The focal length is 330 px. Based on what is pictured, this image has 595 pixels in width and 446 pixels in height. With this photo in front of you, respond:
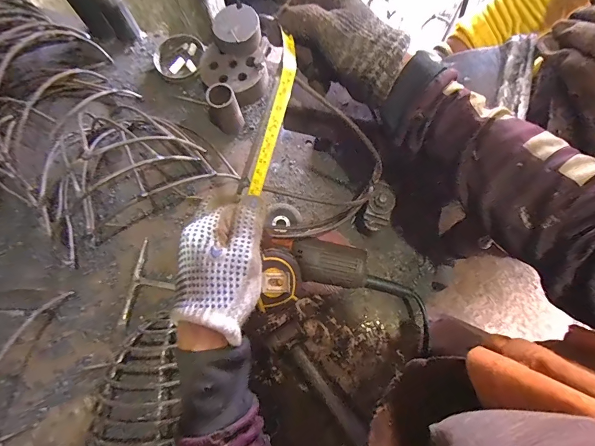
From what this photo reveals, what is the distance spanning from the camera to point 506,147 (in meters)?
0.273

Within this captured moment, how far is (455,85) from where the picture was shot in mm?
294

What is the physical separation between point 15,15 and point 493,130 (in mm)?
636

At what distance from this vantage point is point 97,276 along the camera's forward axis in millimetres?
507

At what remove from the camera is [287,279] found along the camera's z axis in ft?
1.007

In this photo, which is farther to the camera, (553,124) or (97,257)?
(97,257)

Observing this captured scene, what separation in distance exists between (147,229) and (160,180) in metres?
0.084

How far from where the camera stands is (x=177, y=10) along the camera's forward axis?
1.159 m

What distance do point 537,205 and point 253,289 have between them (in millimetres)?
239

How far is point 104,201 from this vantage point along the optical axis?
53.7 cm

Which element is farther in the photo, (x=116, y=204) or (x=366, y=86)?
(x=116, y=204)

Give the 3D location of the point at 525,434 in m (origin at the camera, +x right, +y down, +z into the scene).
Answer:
(0.100, 0.093, 0.145)

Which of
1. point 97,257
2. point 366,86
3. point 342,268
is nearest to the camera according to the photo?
point 366,86

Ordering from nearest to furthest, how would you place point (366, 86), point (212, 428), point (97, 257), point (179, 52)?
point (212, 428) < point (366, 86) < point (97, 257) < point (179, 52)

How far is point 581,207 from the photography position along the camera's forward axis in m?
0.244

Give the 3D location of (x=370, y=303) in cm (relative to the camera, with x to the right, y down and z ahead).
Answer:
(10.5, 11.8, 48.3)

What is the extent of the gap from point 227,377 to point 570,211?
0.294 metres

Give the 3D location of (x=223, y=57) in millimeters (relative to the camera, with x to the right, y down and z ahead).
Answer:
(-121, -271, 544)

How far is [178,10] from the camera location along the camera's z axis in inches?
45.76

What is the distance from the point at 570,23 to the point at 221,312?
41.1 centimetres

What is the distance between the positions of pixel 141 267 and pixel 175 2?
1.064 m

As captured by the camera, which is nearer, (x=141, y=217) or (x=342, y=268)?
(x=342, y=268)

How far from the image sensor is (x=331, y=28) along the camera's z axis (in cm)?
29.6
